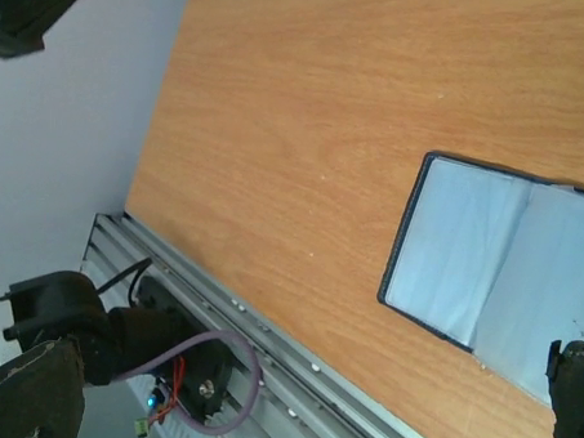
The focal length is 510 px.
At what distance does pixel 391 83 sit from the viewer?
1.183 ft

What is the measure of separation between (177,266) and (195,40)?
10.92 inches

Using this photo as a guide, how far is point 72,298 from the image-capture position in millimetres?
434

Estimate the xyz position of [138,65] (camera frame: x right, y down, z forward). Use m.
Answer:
(-0.220, -0.221, 0.721)

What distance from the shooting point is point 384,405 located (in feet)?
1.066

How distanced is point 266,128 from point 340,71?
0.325 ft

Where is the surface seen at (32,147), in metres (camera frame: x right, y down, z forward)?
(-0.345, -0.096, 0.680)

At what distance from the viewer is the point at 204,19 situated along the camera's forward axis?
1.999 ft

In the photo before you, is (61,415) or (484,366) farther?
(484,366)

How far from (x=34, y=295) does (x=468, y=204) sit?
355 millimetres

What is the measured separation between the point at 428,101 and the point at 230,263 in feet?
0.795

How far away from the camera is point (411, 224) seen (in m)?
0.314

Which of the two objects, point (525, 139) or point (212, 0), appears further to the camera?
point (212, 0)

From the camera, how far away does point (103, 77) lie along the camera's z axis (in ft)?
2.301

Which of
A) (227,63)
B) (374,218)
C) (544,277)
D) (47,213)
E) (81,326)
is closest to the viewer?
(544,277)

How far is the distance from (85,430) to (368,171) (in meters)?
0.526

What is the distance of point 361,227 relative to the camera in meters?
0.362

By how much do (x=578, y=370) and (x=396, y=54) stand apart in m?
0.314

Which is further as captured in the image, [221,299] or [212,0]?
[212,0]

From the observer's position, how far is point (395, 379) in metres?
0.321

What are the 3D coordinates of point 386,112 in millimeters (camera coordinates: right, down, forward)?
(68, -77, 360)

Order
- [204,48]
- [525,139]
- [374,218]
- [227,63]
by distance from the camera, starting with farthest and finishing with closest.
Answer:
[204,48] > [227,63] > [374,218] > [525,139]

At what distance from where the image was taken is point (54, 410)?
0.292 ft
